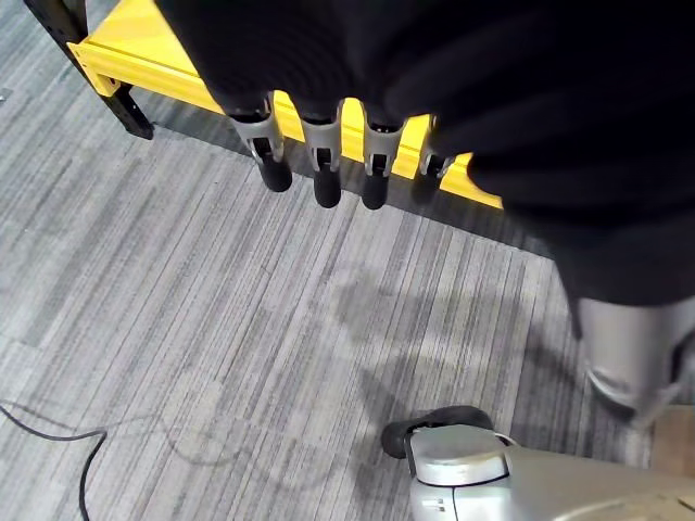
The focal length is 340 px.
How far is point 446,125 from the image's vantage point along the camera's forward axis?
0.208ft

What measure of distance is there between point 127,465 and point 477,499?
52.6 centimetres

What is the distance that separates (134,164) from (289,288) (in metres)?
0.416

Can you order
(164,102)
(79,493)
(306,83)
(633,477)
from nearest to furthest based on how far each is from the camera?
(306,83), (633,477), (79,493), (164,102)

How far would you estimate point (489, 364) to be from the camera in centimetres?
59.2

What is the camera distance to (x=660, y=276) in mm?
63

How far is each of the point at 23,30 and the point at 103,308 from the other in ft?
2.533

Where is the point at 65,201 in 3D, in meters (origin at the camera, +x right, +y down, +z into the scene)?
(-0.563, -0.154, 0.668)

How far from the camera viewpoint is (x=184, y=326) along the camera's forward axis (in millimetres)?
600

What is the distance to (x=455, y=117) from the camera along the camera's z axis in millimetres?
61

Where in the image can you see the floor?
(216, 326)

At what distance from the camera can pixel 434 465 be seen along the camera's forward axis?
1.051ft

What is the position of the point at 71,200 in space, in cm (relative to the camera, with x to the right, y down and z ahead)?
(-55.3, -15.6, 66.9)

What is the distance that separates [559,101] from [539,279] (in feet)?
2.195

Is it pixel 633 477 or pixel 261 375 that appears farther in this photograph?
pixel 261 375

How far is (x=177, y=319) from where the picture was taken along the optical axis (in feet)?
1.979

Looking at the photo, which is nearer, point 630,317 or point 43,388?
point 630,317

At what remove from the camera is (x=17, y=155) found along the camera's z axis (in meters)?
0.696
